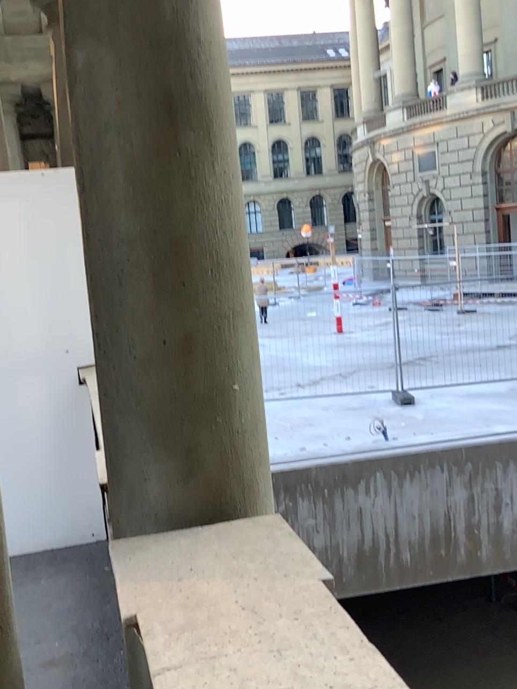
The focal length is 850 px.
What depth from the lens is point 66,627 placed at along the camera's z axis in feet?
12.1

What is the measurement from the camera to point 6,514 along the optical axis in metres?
4.67

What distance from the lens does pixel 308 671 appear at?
123 cm

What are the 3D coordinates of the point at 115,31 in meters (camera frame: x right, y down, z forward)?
(-0.32, -0.69, 1.86)

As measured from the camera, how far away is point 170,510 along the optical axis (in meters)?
1.99

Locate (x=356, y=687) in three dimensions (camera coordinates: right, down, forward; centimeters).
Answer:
(13, 47, 118)

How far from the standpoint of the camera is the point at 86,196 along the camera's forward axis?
6.39ft

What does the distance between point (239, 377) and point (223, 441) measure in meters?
0.16

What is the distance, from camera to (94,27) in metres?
1.86

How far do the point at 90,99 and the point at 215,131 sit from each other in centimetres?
30

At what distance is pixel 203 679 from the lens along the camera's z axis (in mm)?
1247

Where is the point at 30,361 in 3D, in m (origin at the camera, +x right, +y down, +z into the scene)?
(-1.25, 0.09, 4.63)

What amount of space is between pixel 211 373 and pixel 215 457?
0.65 ft

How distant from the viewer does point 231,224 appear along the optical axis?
201cm

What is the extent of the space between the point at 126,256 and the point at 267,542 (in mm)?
705

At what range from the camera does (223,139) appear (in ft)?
6.56
